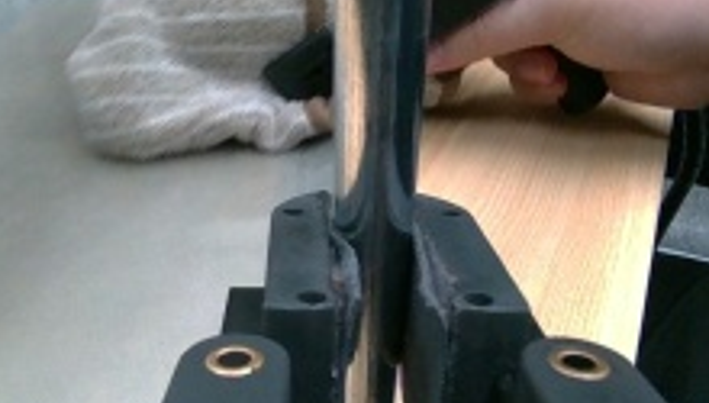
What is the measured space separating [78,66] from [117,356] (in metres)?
0.162

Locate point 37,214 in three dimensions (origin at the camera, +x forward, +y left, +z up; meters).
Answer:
(0.273, 0.129, -0.005)

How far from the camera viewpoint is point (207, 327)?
224 millimetres

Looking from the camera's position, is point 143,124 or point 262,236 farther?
point 143,124

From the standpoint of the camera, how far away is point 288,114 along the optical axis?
1.052 ft

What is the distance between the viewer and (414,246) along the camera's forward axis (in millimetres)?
94

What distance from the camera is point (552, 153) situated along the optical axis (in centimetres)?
32.5

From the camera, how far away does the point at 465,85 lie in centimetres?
38.3

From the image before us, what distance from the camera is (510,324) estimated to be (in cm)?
7.7

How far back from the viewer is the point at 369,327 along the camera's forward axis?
3.67 inches

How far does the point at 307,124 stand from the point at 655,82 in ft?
0.492

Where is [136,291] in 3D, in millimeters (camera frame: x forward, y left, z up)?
(236, 76, -31)

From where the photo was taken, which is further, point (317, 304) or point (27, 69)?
point (27, 69)

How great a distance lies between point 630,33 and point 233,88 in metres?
0.170

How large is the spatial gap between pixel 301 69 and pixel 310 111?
0.064 ft

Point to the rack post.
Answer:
(378, 20)

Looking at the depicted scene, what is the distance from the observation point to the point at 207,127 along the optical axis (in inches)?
12.35

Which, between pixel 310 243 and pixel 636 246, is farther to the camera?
pixel 636 246
